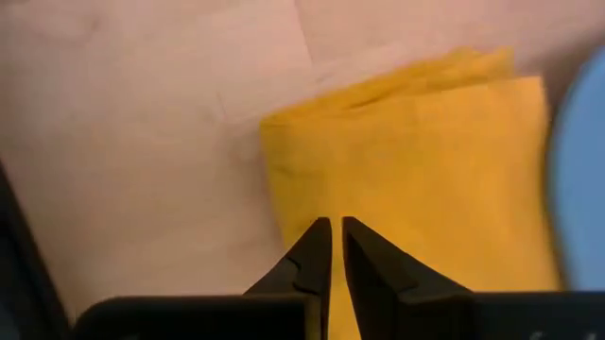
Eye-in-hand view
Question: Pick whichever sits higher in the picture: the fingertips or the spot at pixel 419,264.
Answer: The fingertips

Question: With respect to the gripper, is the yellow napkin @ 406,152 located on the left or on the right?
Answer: Right

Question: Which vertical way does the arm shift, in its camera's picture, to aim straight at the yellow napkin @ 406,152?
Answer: Up

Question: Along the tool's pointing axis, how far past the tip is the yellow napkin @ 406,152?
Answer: 1.0 in

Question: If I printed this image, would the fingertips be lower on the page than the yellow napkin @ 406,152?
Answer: Yes

